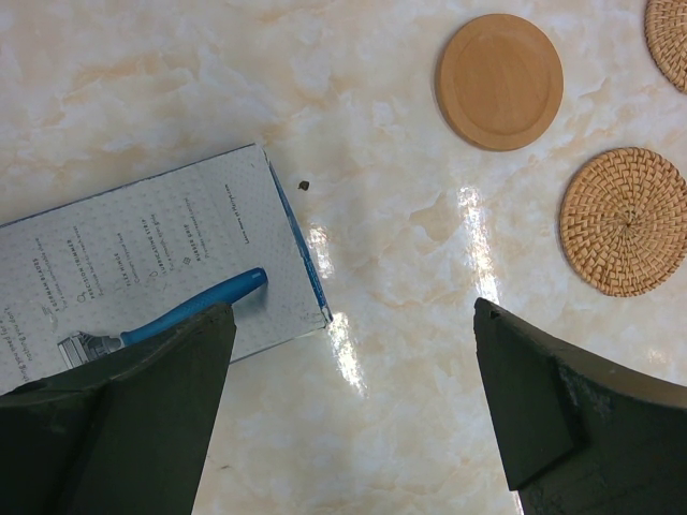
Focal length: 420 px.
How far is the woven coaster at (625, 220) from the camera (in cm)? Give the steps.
Actual size ≈ 10.7 cm
Edges: (622, 148), (622, 296)
Size in the image = 296 - 148 = 148 px
Depth = focal length * actual size / size in the image = 420 * 10.7 / 148 = 30.4 cm
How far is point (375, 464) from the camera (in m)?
0.290
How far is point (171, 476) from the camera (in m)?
0.100
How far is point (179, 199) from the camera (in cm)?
22.9
